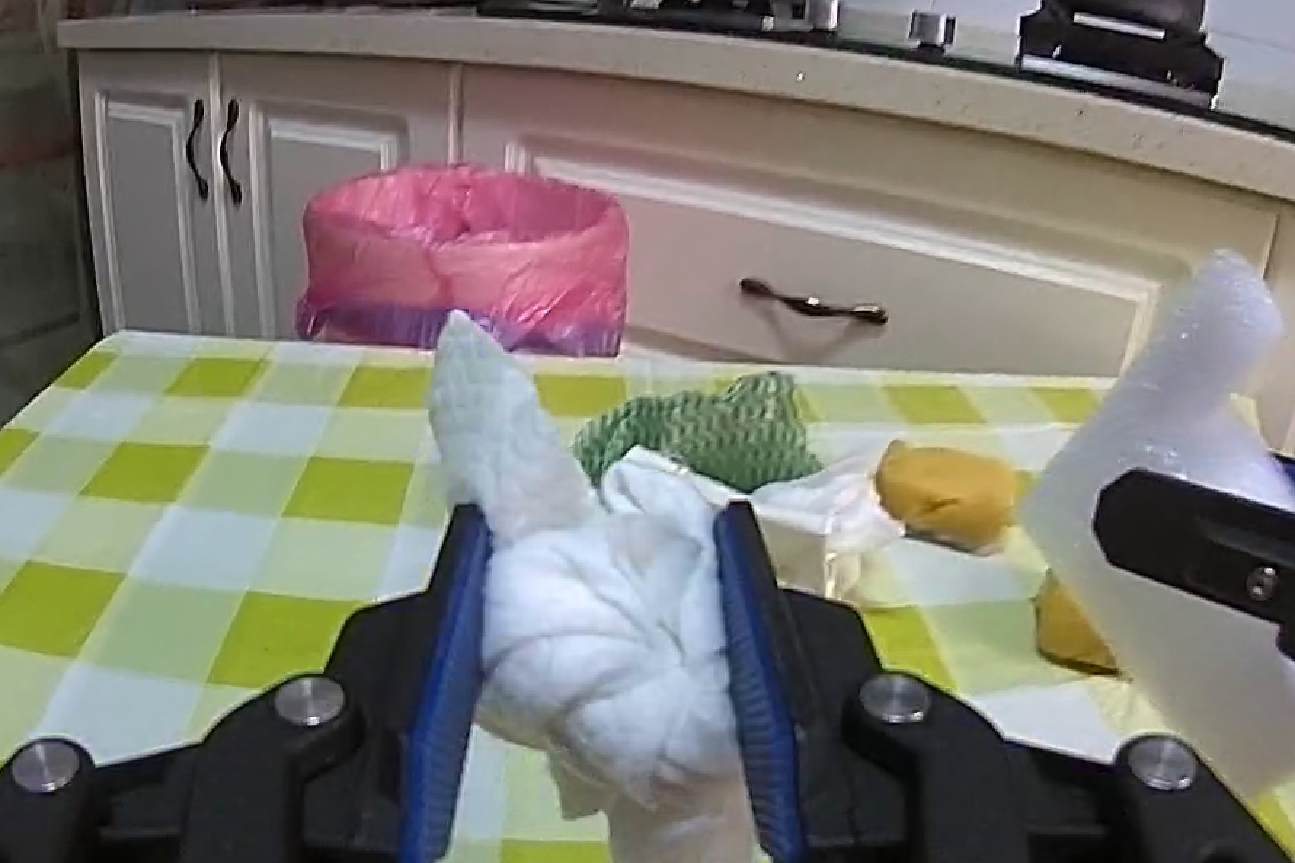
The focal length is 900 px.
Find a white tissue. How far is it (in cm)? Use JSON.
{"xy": [1209, 664], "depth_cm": 13.0}
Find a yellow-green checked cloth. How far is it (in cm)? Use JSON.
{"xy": [175, 526], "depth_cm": 37.4}
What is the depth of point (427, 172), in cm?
75.9
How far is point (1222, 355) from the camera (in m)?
0.14
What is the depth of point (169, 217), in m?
1.14
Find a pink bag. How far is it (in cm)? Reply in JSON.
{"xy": [409, 251], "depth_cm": 56.4}
